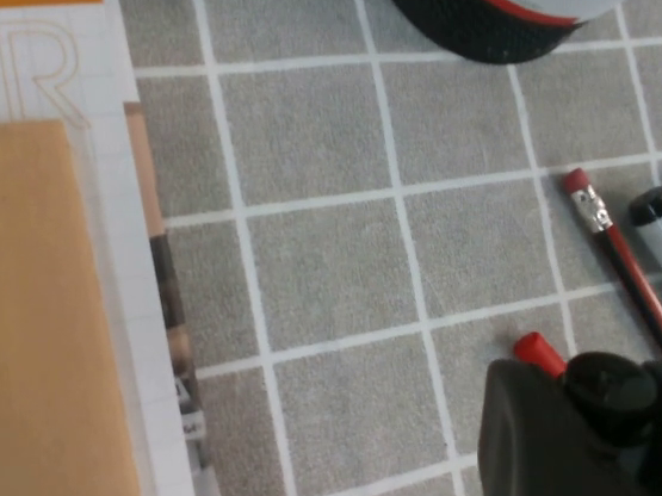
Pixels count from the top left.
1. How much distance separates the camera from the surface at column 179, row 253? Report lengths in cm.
Approx. 18.4 cm
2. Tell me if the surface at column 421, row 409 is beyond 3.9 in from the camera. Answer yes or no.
Yes
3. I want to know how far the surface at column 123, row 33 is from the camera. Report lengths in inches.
Approx. 7.2 in
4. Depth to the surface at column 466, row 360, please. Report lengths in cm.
Approx. 20.9 cm
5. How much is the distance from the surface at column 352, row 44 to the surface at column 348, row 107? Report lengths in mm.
Approx. 19 mm
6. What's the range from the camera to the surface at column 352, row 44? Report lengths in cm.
Approx. 21.1 cm
